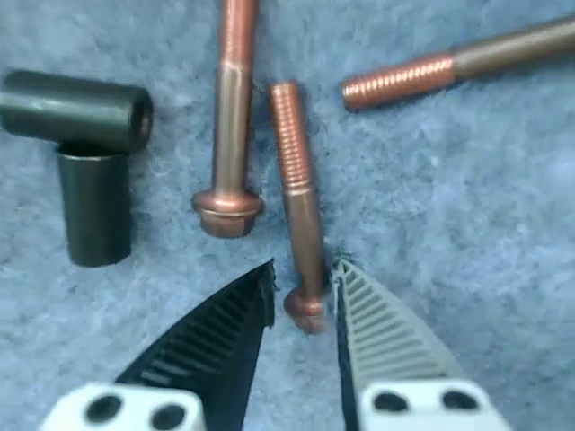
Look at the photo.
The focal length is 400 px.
i need the depth for the copper bolt at (298, 206)
I need it in inches. Use a full sentence. Answer: The distance from the camera to the copper bolt at (298, 206) is 4 inches.
i need the depth for point (172, 282)
I need it in inches. Use a full sentence. Answer: The distance from the camera to point (172, 282) is 5 inches.
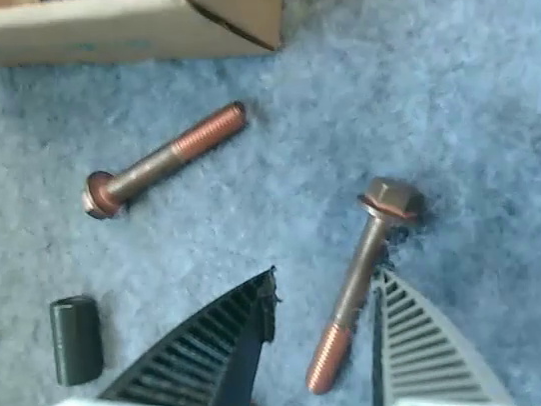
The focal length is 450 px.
i need the depth for the copper bolt at (357, 275)
I need it in inches. Use a full sentence. Answer: The distance from the camera to the copper bolt at (357, 275) is 5 inches.
i need the depth for the loose black sleeve at (76, 338)
I need it in inches. Use a full sentence. Answer: The distance from the camera to the loose black sleeve at (76, 338) is 7 inches.
